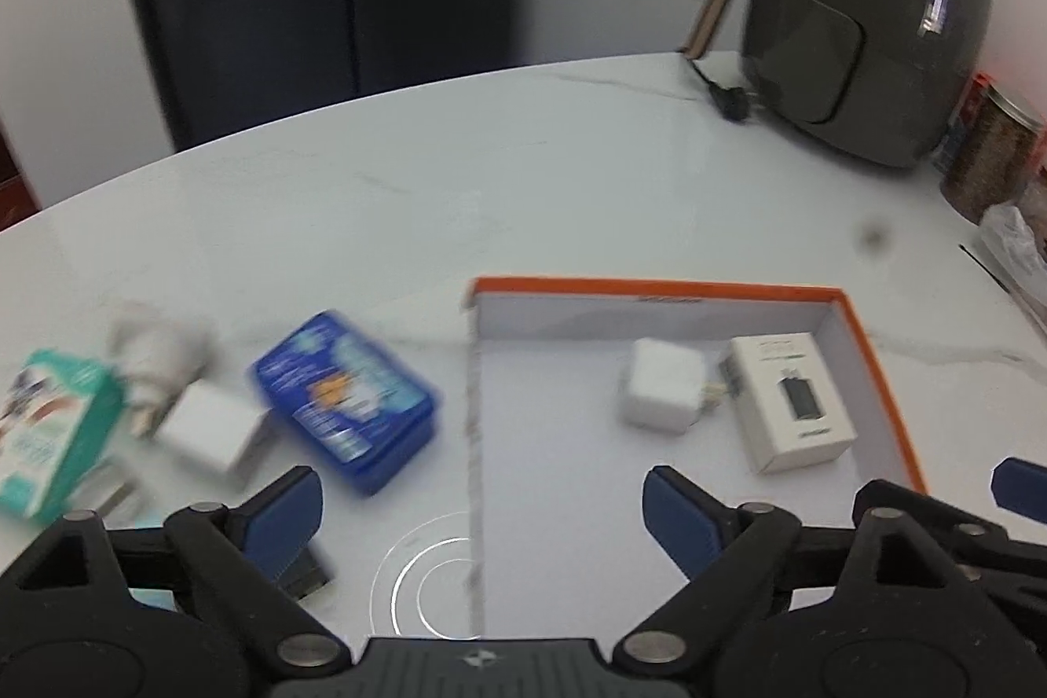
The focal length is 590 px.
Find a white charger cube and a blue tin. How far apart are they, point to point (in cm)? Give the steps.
White charger cube: pixel (659, 394), depth ≈ 28.7 cm
Blue tin: pixel (346, 398), depth ≈ 27.7 cm
Difference in the image plane ≈ 15.4 cm
Depth difference = 28.7 - 27.7 = 1.0 cm
Total distance = sqrt(difference in the image plane^2 + depth difference^2) = sqrt(15.4^2 + 1.0^2) = 15.4 cm
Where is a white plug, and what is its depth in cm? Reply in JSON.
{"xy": [162, 351], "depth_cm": 28.1}
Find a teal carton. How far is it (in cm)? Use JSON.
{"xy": [52, 434], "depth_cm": 25.3}
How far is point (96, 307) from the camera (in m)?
0.350
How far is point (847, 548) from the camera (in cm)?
8.3
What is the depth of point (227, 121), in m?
1.161
